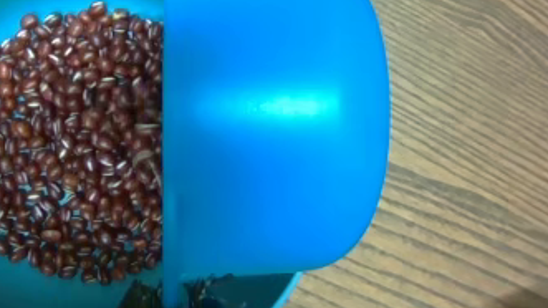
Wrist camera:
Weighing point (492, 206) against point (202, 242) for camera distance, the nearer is point (202, 242).
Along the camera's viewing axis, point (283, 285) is 18.4 cm out.
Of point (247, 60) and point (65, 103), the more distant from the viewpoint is point (65, 103).
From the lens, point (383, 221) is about 30.4 cm away.
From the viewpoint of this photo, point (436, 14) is 31.0 cm away.
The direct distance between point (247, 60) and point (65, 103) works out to 14.7 cm.
